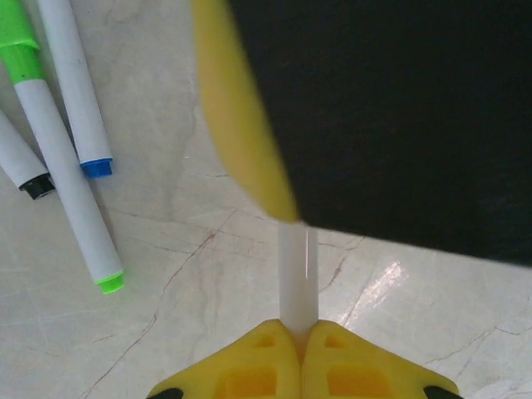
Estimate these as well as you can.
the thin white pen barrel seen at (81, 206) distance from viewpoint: 0.125m
